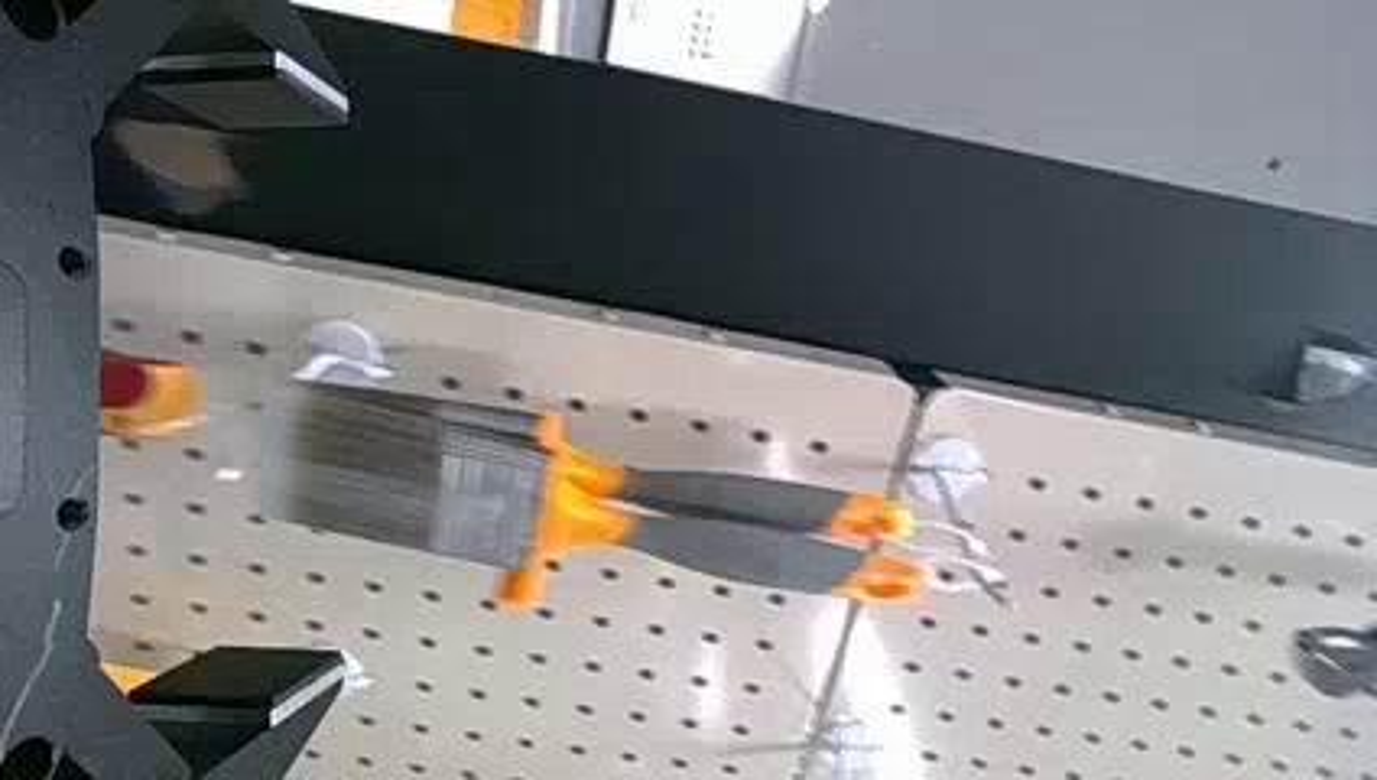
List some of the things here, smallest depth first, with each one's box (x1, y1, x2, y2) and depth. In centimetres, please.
- red and orange tool handle: [101, 351, 198, 439]; 23.1 cm
- metal pegboard hook: [903, 439, 1013, 608]; 33.7 cm
- black metal beam: [97, 13, 1377, 458]; 34.4 cm
- white pegboard panel: [94, 224, 1377, 780]; 36.5 cm

